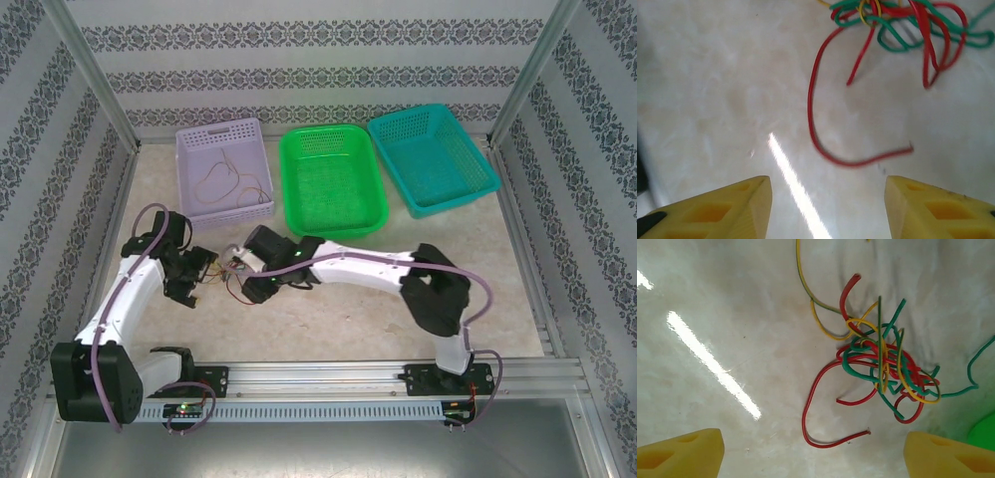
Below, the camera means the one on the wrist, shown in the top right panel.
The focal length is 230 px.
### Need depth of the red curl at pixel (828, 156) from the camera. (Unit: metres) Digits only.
0.178

